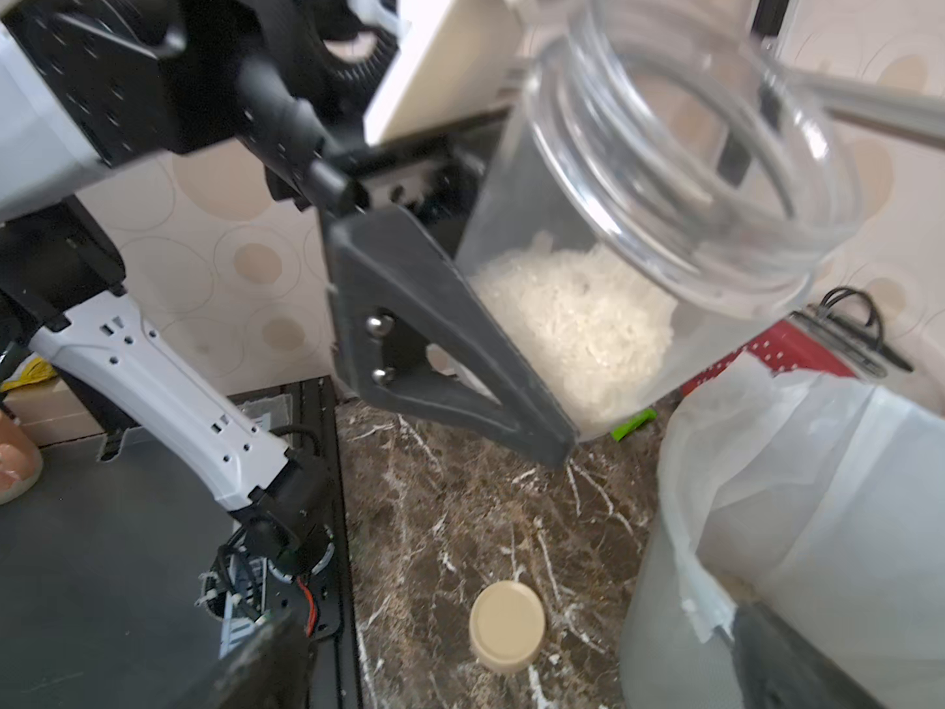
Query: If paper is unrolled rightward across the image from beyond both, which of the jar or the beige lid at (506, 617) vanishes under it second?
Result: The jar
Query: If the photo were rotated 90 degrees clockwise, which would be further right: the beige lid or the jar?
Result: The jar
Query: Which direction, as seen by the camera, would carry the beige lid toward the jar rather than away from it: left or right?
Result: Right
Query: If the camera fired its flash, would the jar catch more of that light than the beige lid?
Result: Yes
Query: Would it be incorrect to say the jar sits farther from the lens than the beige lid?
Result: Yes
